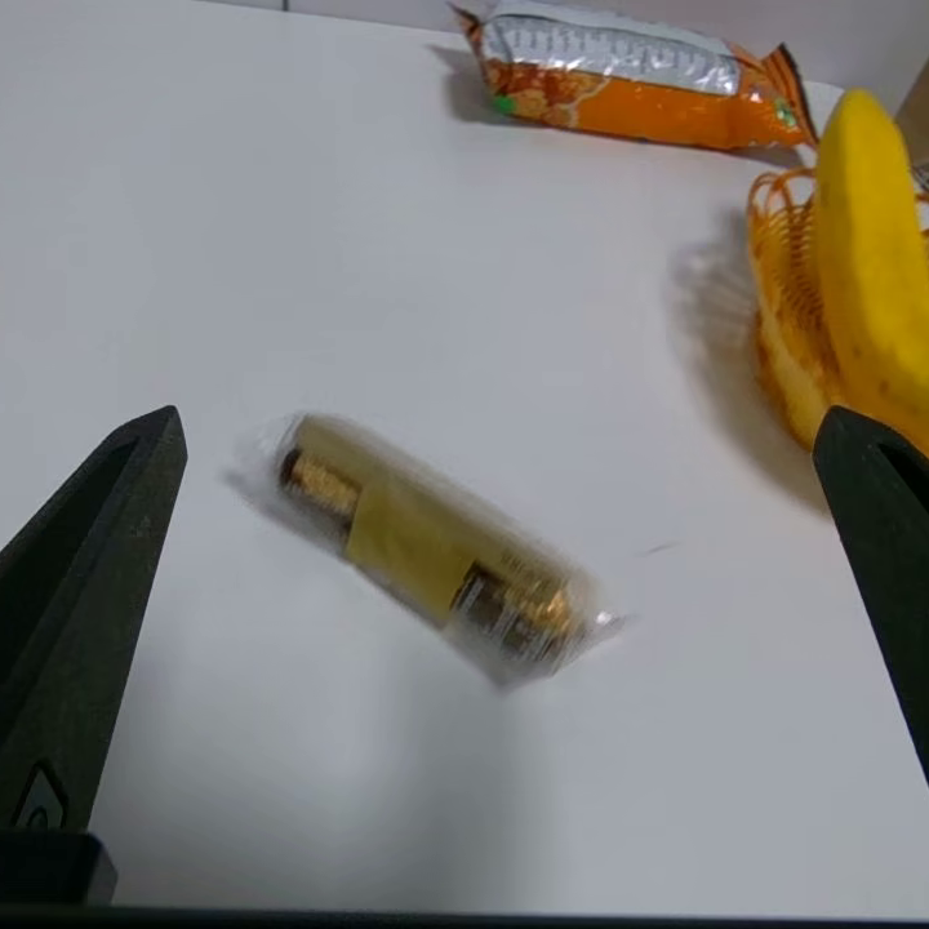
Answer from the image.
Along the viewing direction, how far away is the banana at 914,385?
Seen from the camera, the banana at 914,385 lies at a depth of 27.4 cm.
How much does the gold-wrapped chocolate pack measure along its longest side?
The overall length of the gold-wrapped chocolate pack works out to 11.2 cm.
